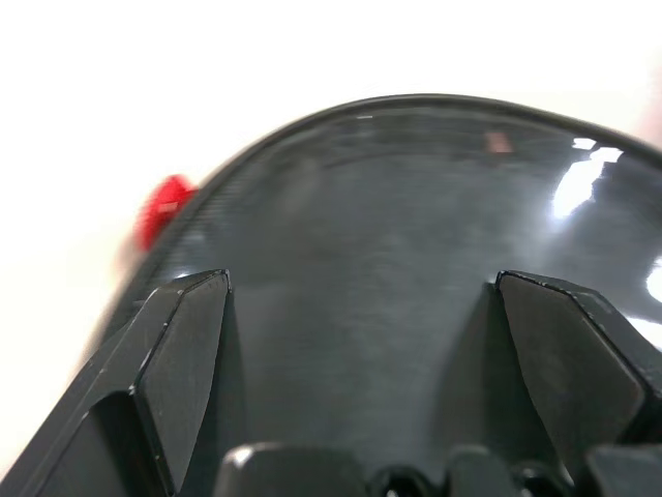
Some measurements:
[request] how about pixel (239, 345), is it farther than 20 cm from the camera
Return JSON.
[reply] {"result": false}
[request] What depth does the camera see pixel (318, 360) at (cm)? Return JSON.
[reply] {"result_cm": 9.8}
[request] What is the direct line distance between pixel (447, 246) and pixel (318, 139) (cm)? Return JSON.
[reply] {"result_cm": 5.5}
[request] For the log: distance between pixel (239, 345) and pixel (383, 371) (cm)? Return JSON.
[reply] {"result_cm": 3.5}
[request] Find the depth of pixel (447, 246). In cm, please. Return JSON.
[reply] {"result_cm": 11.5}
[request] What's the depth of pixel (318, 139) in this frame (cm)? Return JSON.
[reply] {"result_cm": 13.4}
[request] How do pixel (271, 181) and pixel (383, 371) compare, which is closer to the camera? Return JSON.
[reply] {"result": "pixel (383, 371)"}
